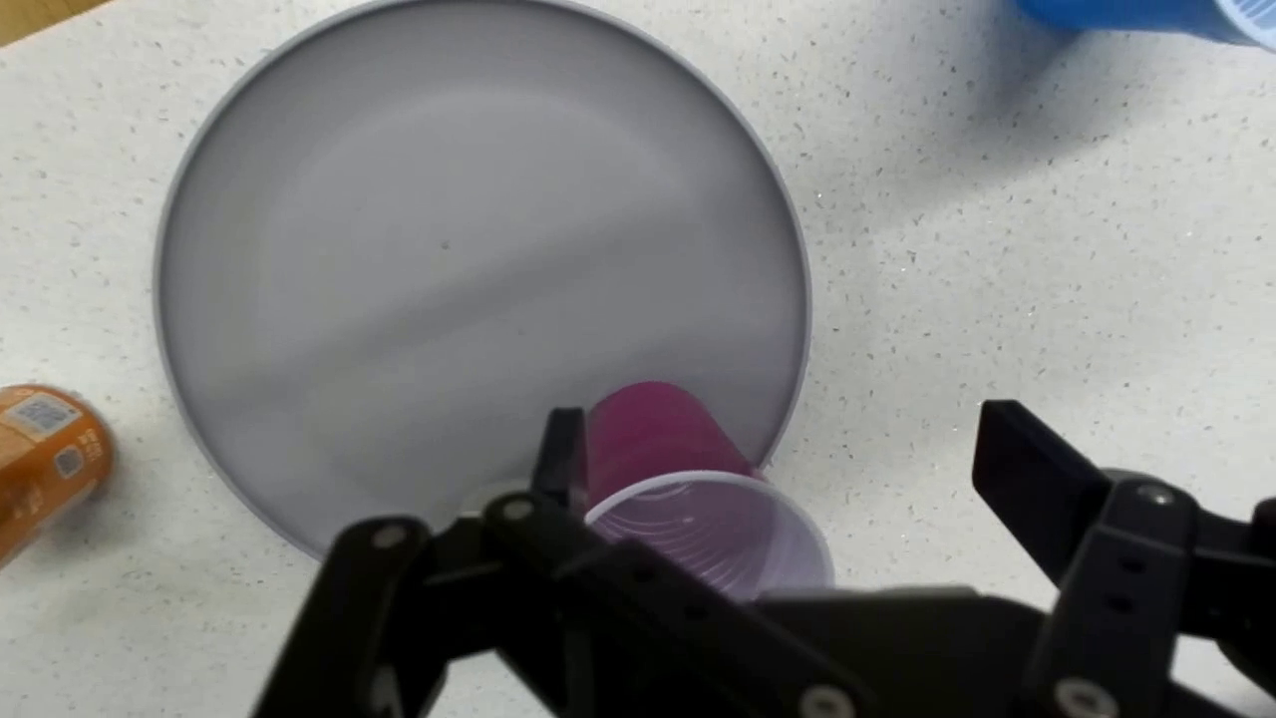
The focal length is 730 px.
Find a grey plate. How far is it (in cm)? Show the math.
Location: (480, 237)
Opposite edges: (158, 318), (783, 189)
Span in pixels = sqrt((783 - 158)^2 + (318 - 189)^2) = 638 px
Actual span ≈ 25.6 cm
Distance from the camera = focal length * actual span / span in pixels = 730 * 25.6 / 638 = 29.3 cm
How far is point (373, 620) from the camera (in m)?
0.09
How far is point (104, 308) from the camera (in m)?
0.29
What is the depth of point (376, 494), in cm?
32.7
